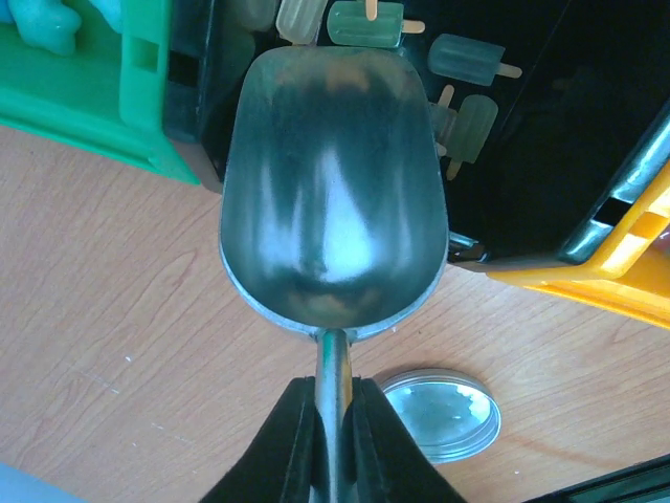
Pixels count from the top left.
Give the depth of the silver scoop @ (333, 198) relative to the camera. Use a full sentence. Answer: In camera coordinates, the silver scoop @ (333, 198) has a depth of 99 mm.
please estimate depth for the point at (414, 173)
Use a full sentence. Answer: The distance from the camera to the point at (414, 173) comes out to 106 mm.
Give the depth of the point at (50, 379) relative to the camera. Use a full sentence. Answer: The distance from the camera to the point at (50, 379) comes out to 290 mm.
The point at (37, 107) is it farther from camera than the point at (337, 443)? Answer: yes
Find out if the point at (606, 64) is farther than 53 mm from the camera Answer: yes
